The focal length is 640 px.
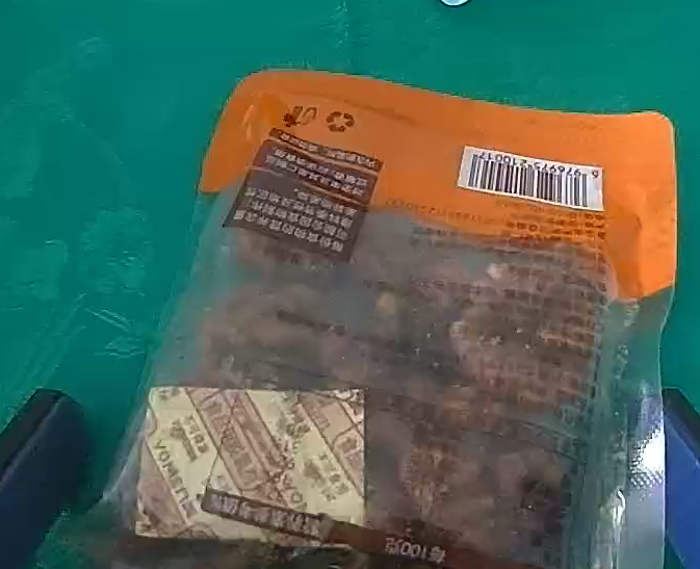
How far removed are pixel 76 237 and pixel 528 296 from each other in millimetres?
96

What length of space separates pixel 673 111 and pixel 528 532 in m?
0.12

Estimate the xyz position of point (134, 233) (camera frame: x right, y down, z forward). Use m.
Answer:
(-0.047, -0.010, 0.134)

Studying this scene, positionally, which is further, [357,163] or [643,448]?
[357,163]

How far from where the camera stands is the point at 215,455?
3.94 inches

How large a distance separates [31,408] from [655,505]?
106 millimetres

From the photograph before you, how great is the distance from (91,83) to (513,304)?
12.2 cm

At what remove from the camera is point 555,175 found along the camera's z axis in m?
0.13

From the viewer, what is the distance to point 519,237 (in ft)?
0.40

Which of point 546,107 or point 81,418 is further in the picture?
point 546,107

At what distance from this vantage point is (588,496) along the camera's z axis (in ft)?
0.32

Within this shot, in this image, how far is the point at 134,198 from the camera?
13.8 cm

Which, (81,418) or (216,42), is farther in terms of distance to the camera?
(216,42)

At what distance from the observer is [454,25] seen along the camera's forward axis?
0.17m

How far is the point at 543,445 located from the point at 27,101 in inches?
5.98

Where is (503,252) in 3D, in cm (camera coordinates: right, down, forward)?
(2.9, -0.6, 12.0)

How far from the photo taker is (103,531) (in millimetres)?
98

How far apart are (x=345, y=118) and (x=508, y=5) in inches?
2.80

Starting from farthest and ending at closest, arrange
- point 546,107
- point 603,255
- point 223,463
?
point 546,107, point 603,255, point 223,463

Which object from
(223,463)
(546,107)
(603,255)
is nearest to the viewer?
(223,463)

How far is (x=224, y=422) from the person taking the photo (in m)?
0.10

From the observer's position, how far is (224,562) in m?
0.09

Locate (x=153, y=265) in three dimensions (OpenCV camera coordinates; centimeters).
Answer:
(-4.1, -0.3, 13.0)
